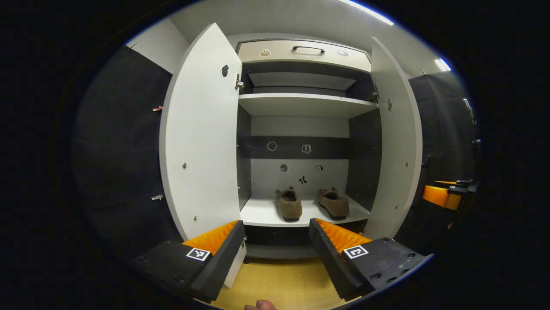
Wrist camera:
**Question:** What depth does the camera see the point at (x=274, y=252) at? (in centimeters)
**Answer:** approximately 42.4 centimeters

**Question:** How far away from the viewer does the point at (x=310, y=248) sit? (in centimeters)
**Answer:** approximately 43.4 centimeters

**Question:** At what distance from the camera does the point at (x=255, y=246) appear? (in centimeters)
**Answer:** approximately 45.9 centimeters

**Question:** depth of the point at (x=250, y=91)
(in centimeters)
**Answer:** approximately 55.1 centimeters

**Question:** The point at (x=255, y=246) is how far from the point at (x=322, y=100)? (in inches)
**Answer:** approximately 27.0 inches

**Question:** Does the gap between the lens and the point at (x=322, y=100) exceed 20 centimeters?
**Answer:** yes

